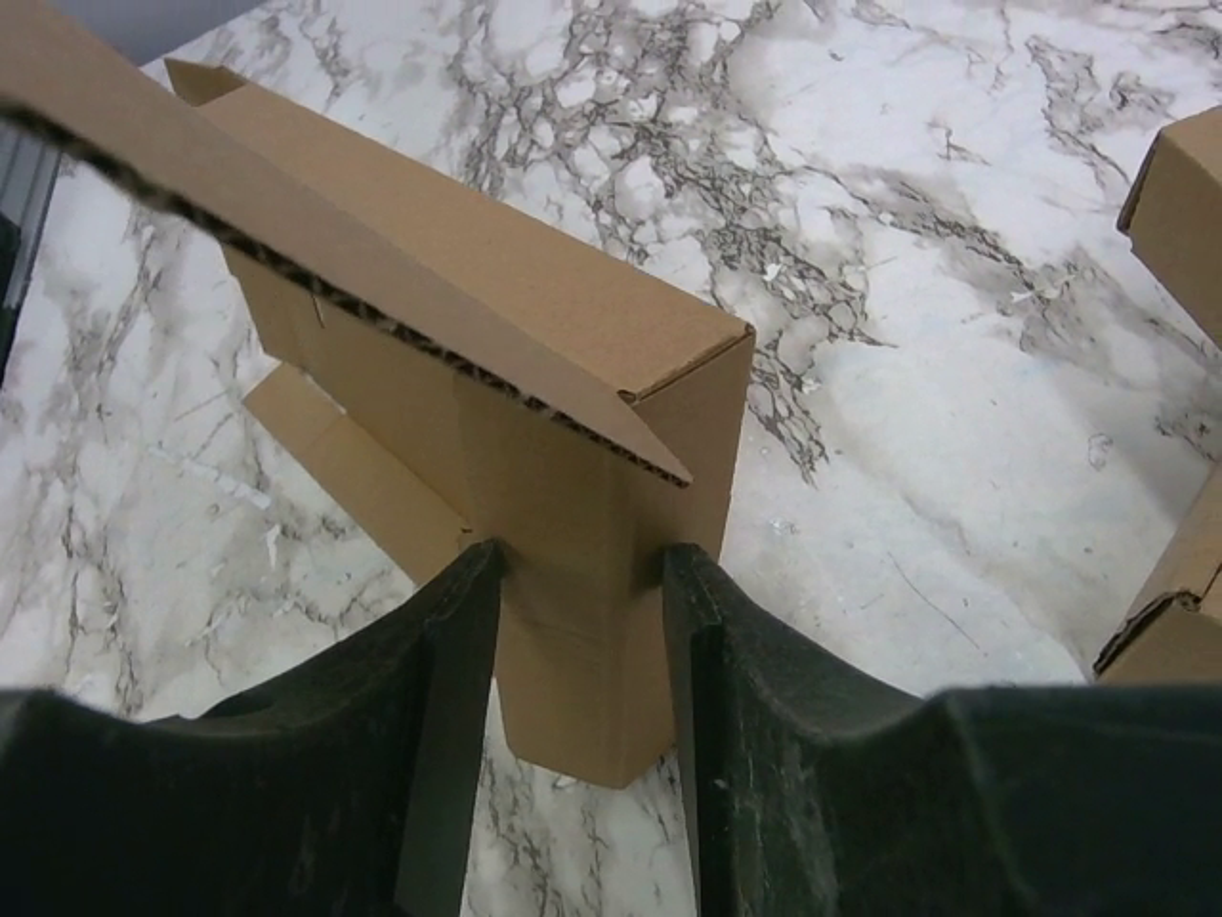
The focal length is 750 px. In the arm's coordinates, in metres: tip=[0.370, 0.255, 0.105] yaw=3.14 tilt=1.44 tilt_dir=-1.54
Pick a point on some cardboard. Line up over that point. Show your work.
Cardboard: at (1173, 209)
Where the gripper would land: (580, 554)
Gap right in the image ~ 0.130 m
Gap up in the image ~ 0.061 m
Image right, in the arm's axes = (cos(yaw), sin(yaw)) = (cos(3.14), sin(3.14)) = (-1.000, 0.002)
Image up, in the arm's axes = (-sin(yaw), cos(yaw)) = (-0.002, -1.000)
Move = gap right * image right + gap up * image up = 0.130 * (-1.000, 0.002) + 0.061 * (-0.002, -1.000) = (-0.130, -0.061) m
New position = tip + move = (0.370, 0.255) + (-0.130, -0.061) = (0.240, 0.194) m
Length of the move = sqrt((-0.130)**2 + (-0.061)**2) = 0.144 m
Lined up before moving (within 0.02 m)? 0.144 >= 0.02, so no
